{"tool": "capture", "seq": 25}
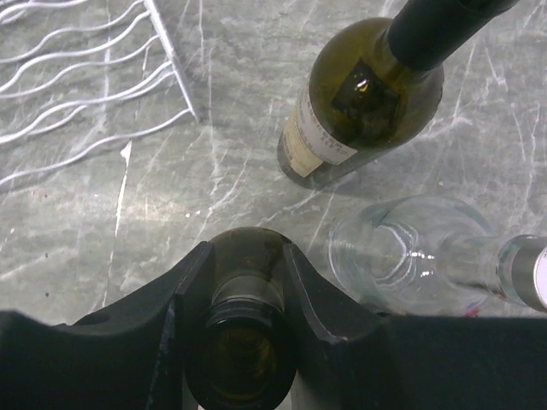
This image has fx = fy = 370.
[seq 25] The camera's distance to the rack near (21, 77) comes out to 0.371m.
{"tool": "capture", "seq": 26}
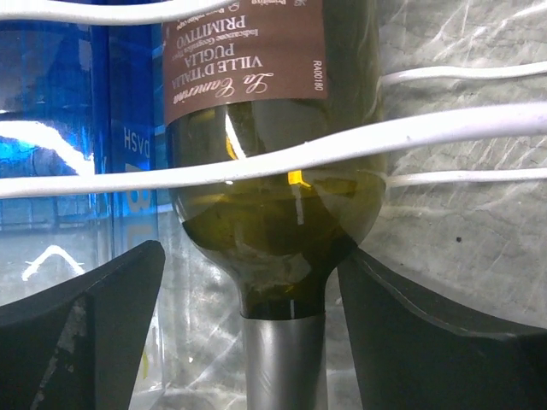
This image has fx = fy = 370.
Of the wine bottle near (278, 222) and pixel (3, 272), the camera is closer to the wine bottle near (278, 222).
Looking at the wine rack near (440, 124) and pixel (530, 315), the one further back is pixel (530, 315).
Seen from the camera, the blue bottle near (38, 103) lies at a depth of 0.131m.
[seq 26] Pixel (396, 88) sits 0.163m from the camera.
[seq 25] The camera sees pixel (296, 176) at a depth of 0.353m.
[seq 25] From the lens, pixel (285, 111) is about 0.398m away.
